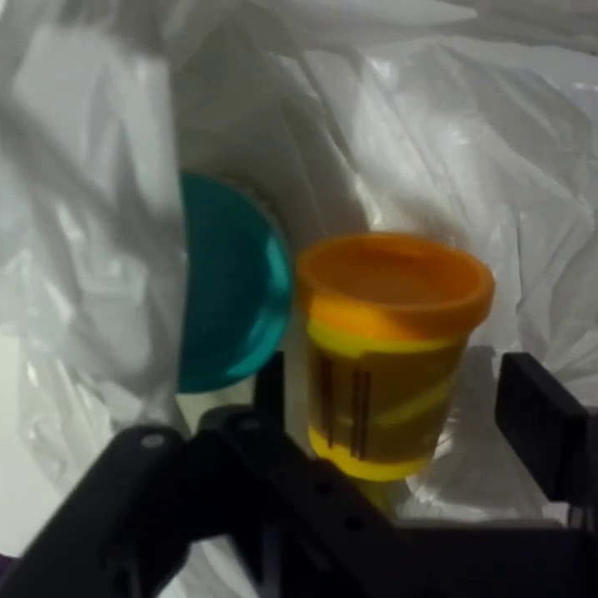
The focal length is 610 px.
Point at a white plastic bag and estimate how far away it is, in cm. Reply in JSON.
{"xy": [588, 192], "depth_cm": 16.5}
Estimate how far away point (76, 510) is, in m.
0.096
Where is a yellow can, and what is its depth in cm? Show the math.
Location: (381, 389)
Edge pixels: (305, 334), (454, 392)
Size in pixels = sqrt((454 - 305)**2 + (392 - 334)**2) = 160 px
Real size ~ 4.1 cm
Depth = focal length * real size / size in pixels = 610 * 4.1 / 160 = 15.6 cm
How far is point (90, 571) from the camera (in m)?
0.084
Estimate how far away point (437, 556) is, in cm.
8.8
